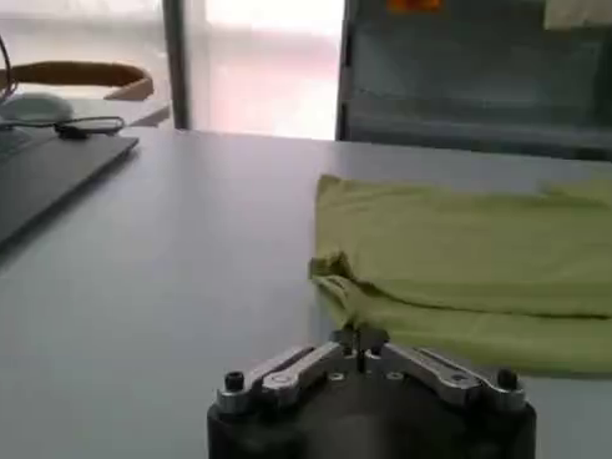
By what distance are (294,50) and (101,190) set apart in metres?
1.393

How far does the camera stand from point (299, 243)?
1.155 feet

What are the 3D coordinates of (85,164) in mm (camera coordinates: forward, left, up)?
(468, 242, 72)

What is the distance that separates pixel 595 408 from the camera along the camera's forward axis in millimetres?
202

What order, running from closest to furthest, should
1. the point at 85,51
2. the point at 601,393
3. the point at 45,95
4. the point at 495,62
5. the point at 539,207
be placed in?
the point at 601,393 → the point at 539,207 → the point at 45,95 → the point at 495,62 → the point at 85,51

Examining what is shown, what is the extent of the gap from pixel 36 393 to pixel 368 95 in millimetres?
1416

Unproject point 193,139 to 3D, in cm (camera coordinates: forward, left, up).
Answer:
(63.4, 16.8, 13.6)

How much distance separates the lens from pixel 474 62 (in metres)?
1.412

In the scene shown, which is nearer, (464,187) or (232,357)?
(232,357)

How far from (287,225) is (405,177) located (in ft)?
0.679

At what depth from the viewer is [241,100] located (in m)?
1.775

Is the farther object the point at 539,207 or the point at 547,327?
the point at 539,207

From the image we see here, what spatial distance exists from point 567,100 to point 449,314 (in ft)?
5.057

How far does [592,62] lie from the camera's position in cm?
137.6

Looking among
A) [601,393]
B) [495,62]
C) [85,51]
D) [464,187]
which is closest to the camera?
[601,393]

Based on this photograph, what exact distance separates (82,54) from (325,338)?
77.84 inches

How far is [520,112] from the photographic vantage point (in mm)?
1339

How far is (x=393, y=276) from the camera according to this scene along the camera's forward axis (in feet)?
0.994

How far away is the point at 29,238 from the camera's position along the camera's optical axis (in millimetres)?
343

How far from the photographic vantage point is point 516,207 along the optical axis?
429 mm

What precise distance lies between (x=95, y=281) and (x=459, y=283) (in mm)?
257

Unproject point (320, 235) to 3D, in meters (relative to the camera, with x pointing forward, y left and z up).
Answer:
(0.359, -0.014, -0.005)

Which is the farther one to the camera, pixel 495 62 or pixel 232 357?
pixel 495 62
